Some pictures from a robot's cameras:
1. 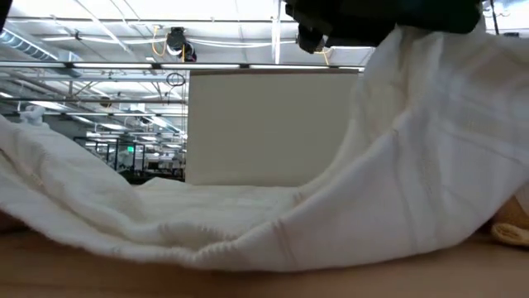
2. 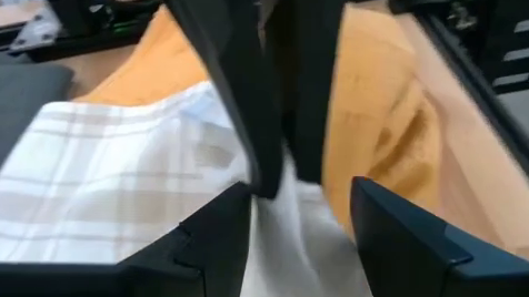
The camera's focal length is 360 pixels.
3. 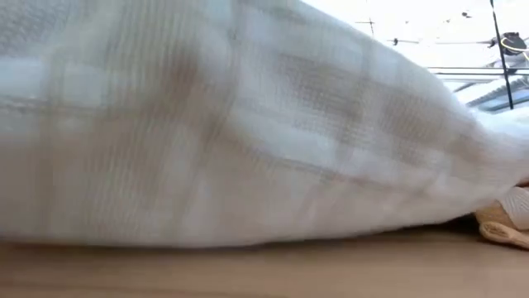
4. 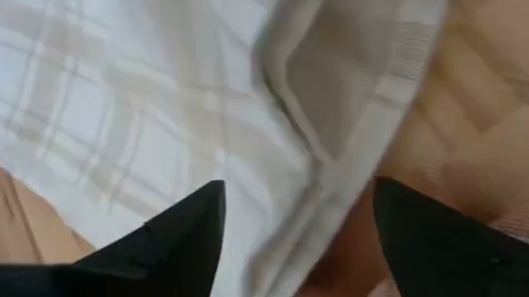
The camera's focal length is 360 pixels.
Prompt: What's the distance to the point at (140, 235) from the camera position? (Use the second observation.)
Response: It's about 220 mm away.

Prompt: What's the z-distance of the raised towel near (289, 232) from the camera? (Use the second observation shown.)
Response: I'd say 102 mm.

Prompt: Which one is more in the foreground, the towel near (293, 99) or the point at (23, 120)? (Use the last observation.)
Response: Looks like the towel near (293, 99).

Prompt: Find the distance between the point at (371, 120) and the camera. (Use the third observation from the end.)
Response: The depth is 214 mm.

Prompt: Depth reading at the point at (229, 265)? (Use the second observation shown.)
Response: I'd estimate 74 mm.

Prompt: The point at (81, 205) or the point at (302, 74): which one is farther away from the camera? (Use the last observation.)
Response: It's the point at (81, 205).

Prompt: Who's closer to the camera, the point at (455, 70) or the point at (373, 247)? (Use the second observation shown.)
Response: The nearer one is the point at (373, 247).

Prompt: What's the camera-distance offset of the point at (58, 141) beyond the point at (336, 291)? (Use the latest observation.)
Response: Looks like 87 mm.

